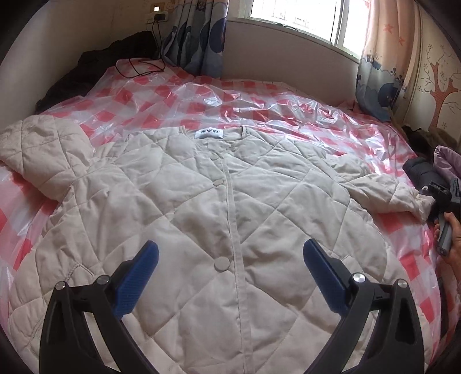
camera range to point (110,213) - 18cm
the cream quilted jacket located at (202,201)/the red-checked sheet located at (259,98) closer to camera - the cream quilted jacket
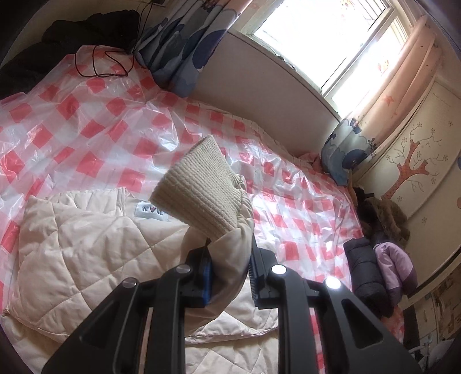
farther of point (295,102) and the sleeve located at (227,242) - point (295,102)
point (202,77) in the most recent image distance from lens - 68cm
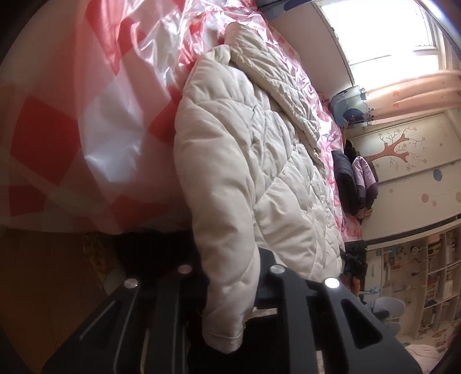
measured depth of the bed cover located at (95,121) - 7cm
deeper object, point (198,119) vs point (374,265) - point (374,265)
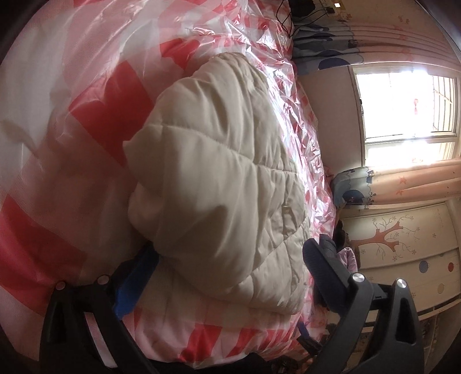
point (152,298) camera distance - 10cm
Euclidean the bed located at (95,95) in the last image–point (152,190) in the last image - 7cm
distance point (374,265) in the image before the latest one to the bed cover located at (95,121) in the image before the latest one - 207cm
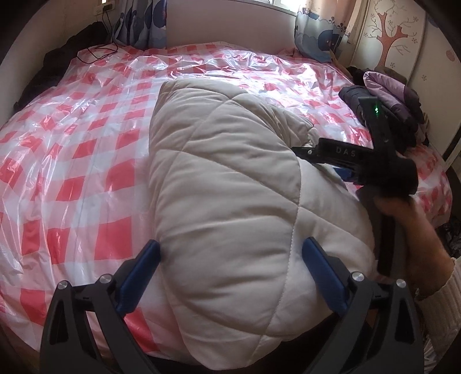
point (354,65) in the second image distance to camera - 75cm
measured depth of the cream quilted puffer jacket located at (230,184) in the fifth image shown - 12cm
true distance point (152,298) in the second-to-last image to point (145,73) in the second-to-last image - 16cm
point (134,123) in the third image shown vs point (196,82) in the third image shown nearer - point (134,123) in the third image shown
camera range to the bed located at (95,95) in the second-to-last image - 7cm
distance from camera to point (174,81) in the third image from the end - 13cm
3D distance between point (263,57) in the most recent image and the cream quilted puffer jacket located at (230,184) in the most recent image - 96cm
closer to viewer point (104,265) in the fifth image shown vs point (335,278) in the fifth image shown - point (335,278) in the fifth image shown
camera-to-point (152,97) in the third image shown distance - 11cm
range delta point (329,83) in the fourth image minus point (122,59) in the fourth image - 77cm
